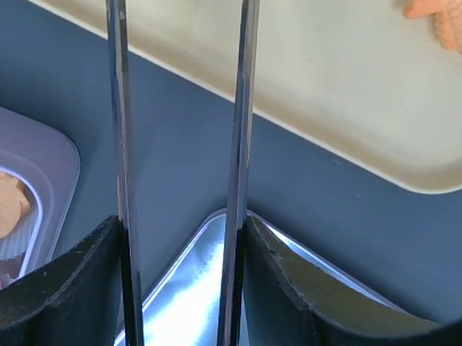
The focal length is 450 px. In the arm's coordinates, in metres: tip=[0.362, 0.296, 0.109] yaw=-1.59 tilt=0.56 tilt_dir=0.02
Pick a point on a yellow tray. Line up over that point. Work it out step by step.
Yellow tray: pixel (306, 81)
Where the gripper would land: (189, 149)
Offset right in the picture ≈ 0.058 m
Offset up in the picture ≈ 0.037 m
Picture right, in the arm's axes = (cos(yaw), sin(yaw)) = (cos(-1.59), sin(-1.59)) = (-0.019, -1.000)
Picture up, in the arm's axes = (-sin(yaw), cos(yaw)) = (1.000, -0.019)
Move = offset right × picture right + offset up × picture up = 0.058 × (-0.019, -1.000) + 0.037 × (1.000, -0.019) = (0.036, -0.059) m
New position = tip + move = (0.362, 0.296) + (0.036, -0.059) = (0.398, 0.237) m
Distance to move = √(0.036² + (-0.059)²) = 0.069 m
Already lined up (within 0.02 m)? 0.069 ≥ 0.02, so no
